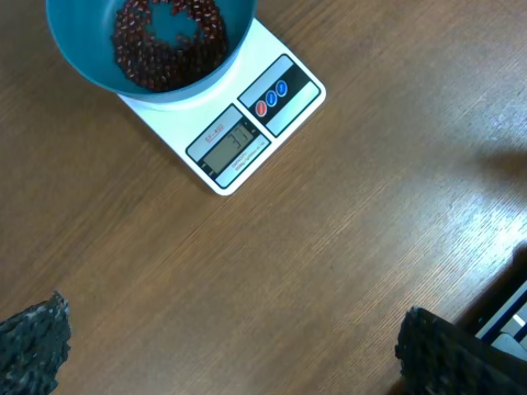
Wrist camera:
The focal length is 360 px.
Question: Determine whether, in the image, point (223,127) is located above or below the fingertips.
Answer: Above

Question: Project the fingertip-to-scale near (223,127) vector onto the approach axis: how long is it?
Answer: 27.6 cm

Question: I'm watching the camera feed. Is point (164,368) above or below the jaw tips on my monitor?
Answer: Below

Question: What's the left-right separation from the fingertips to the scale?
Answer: Left: 1.7 cm

